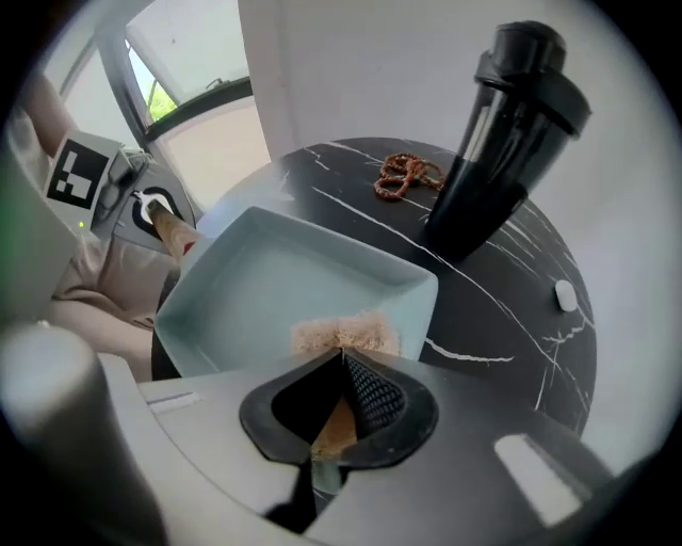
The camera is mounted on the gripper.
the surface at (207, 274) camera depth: 138 mm
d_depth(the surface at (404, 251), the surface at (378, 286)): 26 mm
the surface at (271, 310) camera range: 136 mm
